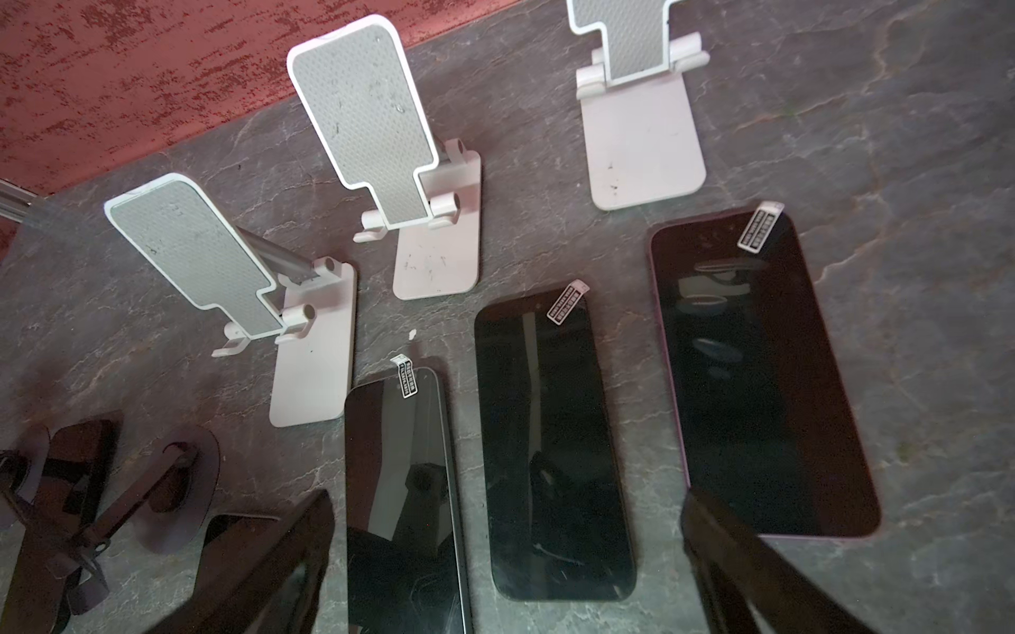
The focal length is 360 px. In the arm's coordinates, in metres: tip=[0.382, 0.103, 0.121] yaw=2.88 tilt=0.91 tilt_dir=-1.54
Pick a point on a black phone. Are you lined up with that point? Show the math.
Black phone: pixel (562, 556)
Going straight down, the gripper lands at: (567, 486)
Gap right in the image: about -0.005 m
Gap up in the image: about -0.028 m
Image right, in the arm's axes = (cos(yaw), sin(yaw)) = (cos(2.88), sin(2.88)) = (-0.966, 0.259)
Image up, in the arm's axes = (-sin(yaw), cos(yaw)) = (-0.259, -0.966)
Move = gap right * image right + gap up * image up = -0.005 * (-0.966, 0.259) + (-0.028) * (-0.259, -0.966) = (0.012, 0.026) m
New position = tip + move = (0.382, 0.103) + (0.012, 0.026) = (0.394, 0.129) m
Distance to move = sqrt(0.012^2 + 0.026^2) = 0.029 m
Lined up (within 0.02 m)? 0.029 >= 0.02, so no
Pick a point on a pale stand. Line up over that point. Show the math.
Pale stand: pixel (220, 262)
Going straight down, the gripper lands at: (567, 486)
Gap right in the image: about -0.171 m
Gap up in the image: about 0.110 m
Image right, in the arm's axes = (cos(yaw), sin(yaw)) = (cos(2.88), sin(2.88)) = (-0.966, 0.259)
Image up, in the arm's axes = (-sin(yaw), cos(yaw)) = (-0.259, -0.966)
Move = gap right * image right + gap up * image up = -0.171 * (-0.966, 0.259) + 0.110 * (-0.259, -0.966) = (0.137, -0.151) m
New position = tip + move = (0.382, 0.103) + (0.137, -0.151) = (0.519, -0.048) m
Distance to move = sqrt(0.137^2 + (-0.151)^2) = 0.204 m
Lined up before the move (within 0.02 m)? 0.204 >= 0.02, so no
